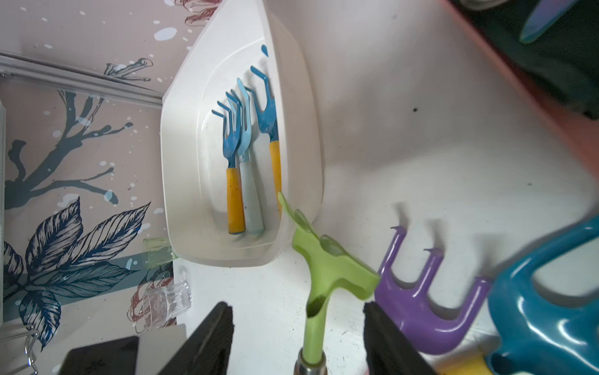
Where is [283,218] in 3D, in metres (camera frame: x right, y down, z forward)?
(-0.013, 0.025, 0.189)

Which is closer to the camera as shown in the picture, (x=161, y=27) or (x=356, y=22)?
(x=356, y=22)

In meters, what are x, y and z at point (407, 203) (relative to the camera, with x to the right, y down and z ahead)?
(0.094, 0.013, 0.197)

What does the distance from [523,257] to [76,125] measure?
0.906 meters

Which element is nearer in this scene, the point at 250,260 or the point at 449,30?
the point at 449,30

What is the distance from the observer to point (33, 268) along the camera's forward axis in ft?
1.715

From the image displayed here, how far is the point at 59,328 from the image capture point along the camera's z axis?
0.541m

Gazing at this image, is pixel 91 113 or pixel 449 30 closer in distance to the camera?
pixel 449 30

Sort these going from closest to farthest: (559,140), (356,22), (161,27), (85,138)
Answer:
(559,140) < (356,22) < (161,27) < (85,138)

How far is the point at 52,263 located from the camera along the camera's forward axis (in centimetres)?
54.5

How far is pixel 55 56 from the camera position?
0.539m

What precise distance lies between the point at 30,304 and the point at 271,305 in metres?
0.624

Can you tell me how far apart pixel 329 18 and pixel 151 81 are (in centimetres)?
65.6

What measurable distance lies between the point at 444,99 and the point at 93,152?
2.713 feet

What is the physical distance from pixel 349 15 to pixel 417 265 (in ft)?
0.772

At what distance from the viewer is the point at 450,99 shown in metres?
0.173

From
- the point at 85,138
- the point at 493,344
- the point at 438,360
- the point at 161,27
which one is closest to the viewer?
the point at 493,344

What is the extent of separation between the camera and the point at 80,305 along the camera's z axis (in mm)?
569

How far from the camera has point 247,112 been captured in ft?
1.130

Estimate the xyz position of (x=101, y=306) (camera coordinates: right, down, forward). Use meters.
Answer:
(-0.537, 0.302, 0.597)

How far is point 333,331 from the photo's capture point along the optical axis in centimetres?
25.6

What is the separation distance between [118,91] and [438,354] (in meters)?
0.897

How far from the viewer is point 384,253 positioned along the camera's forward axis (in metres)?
0.213
